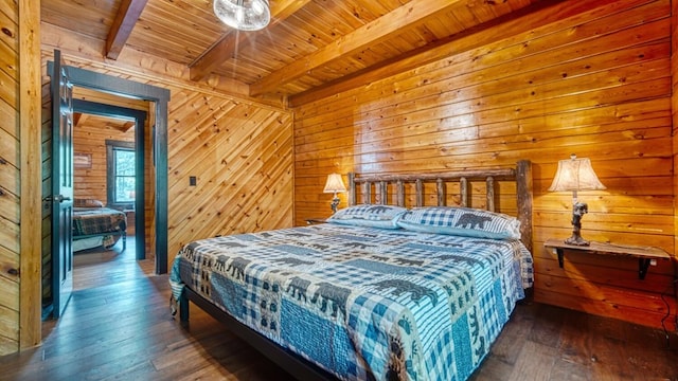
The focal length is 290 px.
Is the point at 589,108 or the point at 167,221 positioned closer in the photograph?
the point at 589,108

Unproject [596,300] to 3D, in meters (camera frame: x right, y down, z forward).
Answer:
(1.93, 0.82, 2.19)

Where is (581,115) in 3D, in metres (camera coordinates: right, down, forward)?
(1.84, -0.57, 2.23)

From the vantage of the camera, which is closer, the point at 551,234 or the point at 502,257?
the point at 502,257

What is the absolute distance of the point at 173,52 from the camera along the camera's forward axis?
10.4 ft

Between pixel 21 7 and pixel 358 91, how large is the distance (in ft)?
9.56

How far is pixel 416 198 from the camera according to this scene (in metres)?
3.07

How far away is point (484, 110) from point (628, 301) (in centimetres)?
178

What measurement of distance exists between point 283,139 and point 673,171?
158 inches

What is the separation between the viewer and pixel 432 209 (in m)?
2.58

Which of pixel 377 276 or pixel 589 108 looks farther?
pixel 589 108

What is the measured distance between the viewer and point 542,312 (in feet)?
7.38

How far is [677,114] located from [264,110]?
4049mm

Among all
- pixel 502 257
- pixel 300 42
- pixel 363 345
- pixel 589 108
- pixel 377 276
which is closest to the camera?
pixel 363 345

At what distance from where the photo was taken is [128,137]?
271 inches

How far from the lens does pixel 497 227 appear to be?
215cm

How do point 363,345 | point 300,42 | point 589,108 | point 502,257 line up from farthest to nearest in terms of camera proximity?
point 300,42, point 589,108, point 502,257, point 363,345

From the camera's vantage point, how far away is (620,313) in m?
2.11

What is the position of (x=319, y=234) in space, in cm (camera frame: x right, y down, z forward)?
(-17, 37, 248)

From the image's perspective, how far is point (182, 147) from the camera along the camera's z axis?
3463mm

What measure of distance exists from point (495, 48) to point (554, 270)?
77.3 inches

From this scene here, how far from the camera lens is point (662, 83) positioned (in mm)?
1949

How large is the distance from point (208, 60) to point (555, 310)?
158 inches
